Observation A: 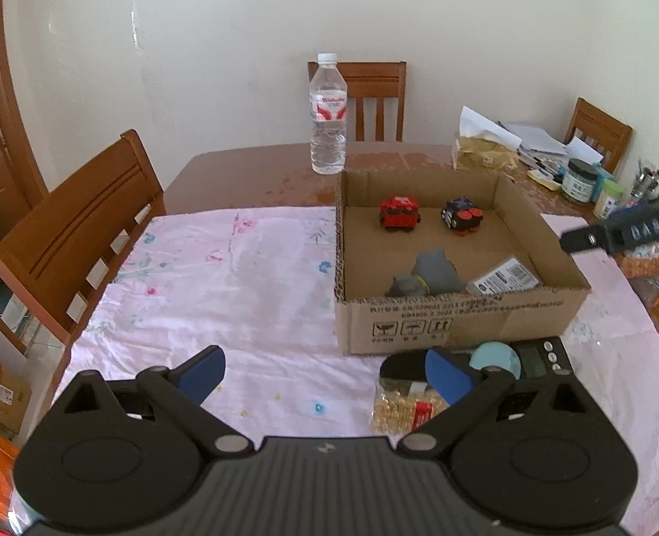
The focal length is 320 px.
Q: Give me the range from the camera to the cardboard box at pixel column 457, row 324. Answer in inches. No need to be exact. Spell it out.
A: Ten inches
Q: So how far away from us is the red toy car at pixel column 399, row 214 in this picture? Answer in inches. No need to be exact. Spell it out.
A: Fifteen inches
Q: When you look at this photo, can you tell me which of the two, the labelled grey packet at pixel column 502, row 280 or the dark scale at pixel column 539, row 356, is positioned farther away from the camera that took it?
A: The labelled grey packet
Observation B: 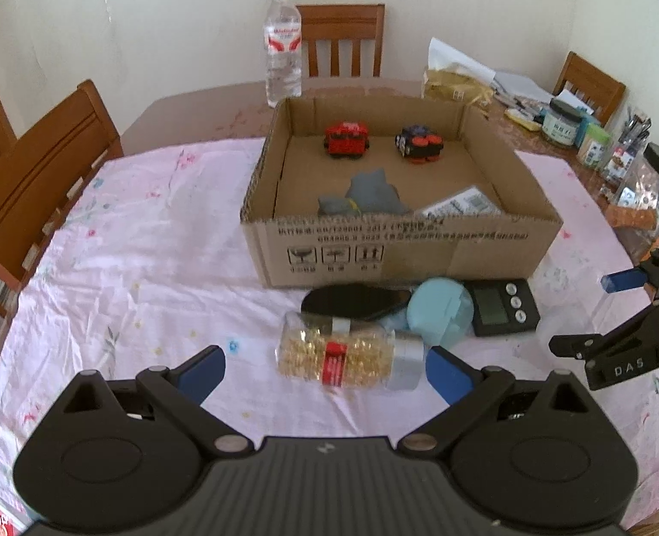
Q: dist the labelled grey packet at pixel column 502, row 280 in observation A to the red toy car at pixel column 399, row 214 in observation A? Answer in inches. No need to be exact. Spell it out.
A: Six inches
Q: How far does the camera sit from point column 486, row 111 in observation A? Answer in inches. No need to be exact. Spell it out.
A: Forty-seven inches
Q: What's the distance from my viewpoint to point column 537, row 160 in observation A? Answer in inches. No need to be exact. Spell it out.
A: Twenty-four inches
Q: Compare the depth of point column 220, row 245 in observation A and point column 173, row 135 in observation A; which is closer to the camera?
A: Point column 220, row 245 in observation A
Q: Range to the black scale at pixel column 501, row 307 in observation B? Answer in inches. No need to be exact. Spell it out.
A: Nine inches
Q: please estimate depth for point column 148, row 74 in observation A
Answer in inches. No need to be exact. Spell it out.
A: Forty-one inches
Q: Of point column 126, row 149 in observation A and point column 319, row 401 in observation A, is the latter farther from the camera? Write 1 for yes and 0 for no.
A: 0
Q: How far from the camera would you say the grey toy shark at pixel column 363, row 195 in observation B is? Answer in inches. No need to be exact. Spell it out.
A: Ten inches
